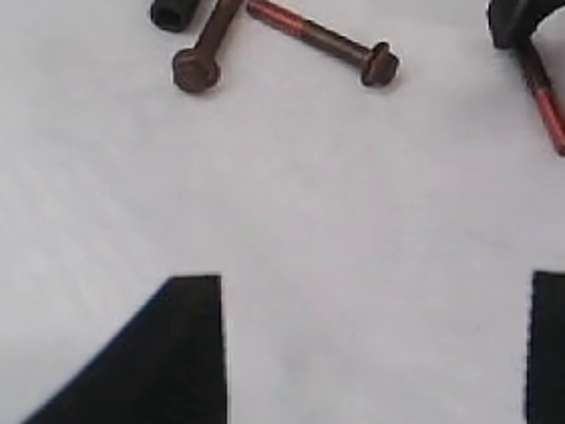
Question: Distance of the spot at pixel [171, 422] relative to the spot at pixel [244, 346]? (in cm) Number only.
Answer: 25.5

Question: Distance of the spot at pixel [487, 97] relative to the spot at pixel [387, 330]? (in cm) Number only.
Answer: 12.4

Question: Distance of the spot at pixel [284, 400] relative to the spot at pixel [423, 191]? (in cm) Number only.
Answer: 10.3

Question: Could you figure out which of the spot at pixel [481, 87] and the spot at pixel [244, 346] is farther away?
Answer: spot at pixel [481, 87]

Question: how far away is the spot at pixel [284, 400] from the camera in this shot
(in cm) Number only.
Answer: 34.2

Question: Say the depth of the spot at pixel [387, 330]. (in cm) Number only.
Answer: 36.2

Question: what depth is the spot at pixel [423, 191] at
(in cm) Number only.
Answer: 39.5

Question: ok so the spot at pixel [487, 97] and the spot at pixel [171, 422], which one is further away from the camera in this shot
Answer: spot at pixel [487, 97]

